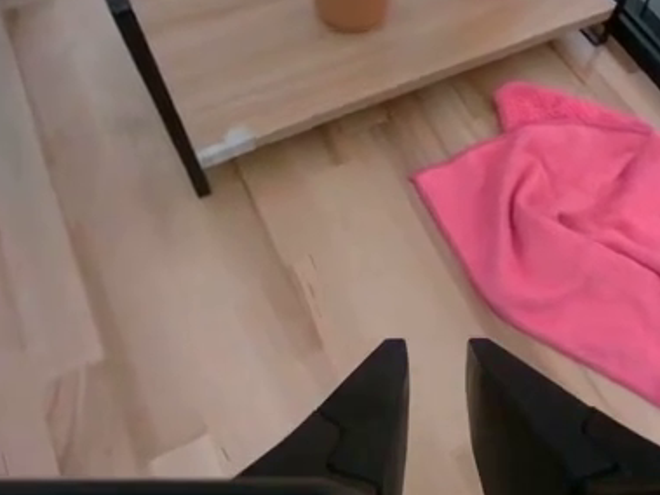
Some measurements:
The spot at pixel (187, 107) has a depth from the camera of 17.8 inches.
The camera sees the spot at pixel (507, 272) at a depth of 16.1 inches.
From the lens, the spot at pixel (223, 272) is about 17.2 inches away.
The photo places the spot at pixel (457, 203) at a depth of 17.8 inches.
The camera sees the spot at pixel (387, 260) at a depth of 17.2 inches.
The spot at pixel (476, 81) sits 20.3 inches from the camera.
